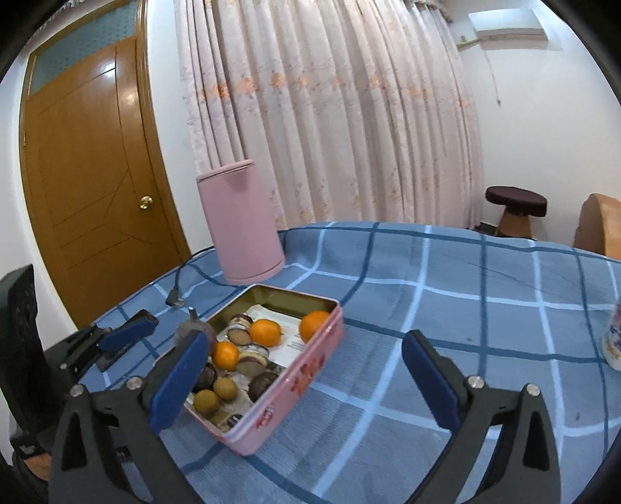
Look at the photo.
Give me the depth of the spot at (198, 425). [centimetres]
~19.3 cm

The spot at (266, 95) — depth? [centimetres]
~91.4 cm

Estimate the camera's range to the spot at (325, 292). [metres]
~0.380 m

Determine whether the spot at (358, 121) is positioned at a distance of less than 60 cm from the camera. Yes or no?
no

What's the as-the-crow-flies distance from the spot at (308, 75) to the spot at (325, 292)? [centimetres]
~117.7 cm

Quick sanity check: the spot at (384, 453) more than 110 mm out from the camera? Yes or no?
yes

